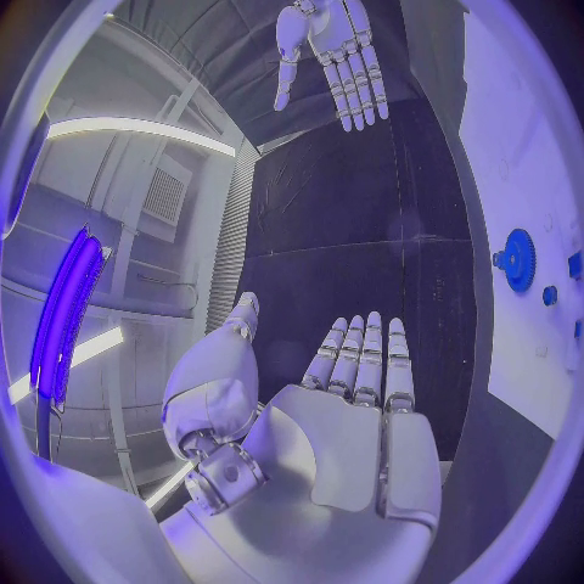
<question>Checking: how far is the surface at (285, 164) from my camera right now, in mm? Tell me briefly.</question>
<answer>The distance from the camera to the surface at (285, 164) is 980 mm.</answer>
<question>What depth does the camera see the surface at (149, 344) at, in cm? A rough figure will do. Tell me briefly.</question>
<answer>The surface at (149, 344) has a depth from the camera of 121 cm.</answer>
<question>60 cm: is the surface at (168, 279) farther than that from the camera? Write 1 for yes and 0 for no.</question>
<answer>1</answer>
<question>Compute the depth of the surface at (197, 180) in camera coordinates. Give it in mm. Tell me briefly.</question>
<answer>The surface at (197, 180) is at a depth of 1545 mm.</answer>
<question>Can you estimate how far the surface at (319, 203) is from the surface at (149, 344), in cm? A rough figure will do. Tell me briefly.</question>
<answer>Taking depth into account, the surface at (149, 344) and the surface at (319, 203) are 177 cm apart.</answer>
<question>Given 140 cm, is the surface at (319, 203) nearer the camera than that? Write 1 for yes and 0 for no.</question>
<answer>1</answer>
